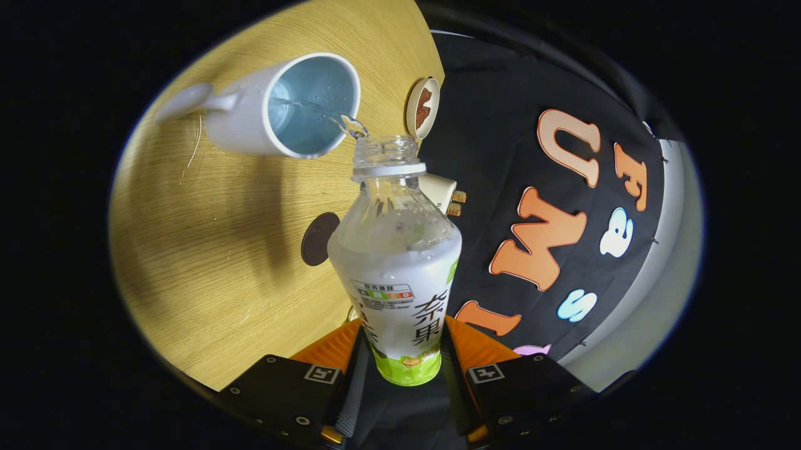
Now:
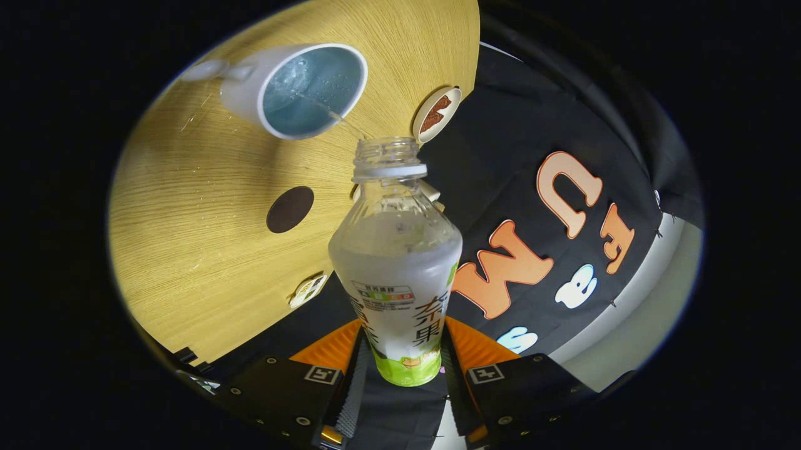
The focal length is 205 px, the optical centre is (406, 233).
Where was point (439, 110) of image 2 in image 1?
[425, 104]
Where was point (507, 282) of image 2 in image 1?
[549, 249]
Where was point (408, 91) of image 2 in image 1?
[388, 93]
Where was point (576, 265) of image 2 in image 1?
[607, 212]
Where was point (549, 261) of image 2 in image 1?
[582, 215]
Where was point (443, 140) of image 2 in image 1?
[438, 131]
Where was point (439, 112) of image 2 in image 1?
[425, 106]
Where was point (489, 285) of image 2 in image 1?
[532, 256]
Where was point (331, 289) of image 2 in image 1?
hidden
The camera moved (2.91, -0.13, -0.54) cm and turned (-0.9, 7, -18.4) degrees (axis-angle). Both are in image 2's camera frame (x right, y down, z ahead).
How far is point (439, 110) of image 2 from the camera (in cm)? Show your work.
In image 1: (425, 104)
Lens distortion: too large to triangulate
Depth by eye ≈ 49.9 cm
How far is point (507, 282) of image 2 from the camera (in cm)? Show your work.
In image 1: (549, 249)
Lens distortion: too large to triangulate
Depth by eye ≈ 67.2 cm
